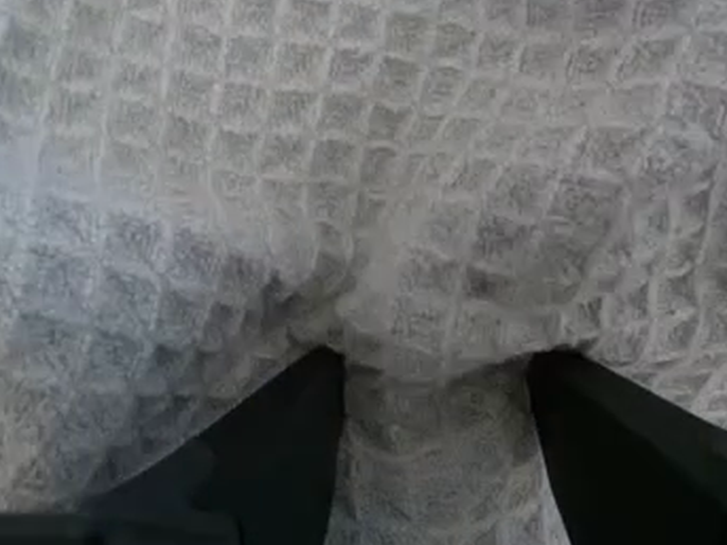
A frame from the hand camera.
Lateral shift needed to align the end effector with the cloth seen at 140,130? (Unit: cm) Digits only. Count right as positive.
-4.3
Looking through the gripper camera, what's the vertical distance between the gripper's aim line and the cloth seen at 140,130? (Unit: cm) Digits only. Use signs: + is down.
-3.8
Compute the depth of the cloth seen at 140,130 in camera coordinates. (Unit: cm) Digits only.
10.1
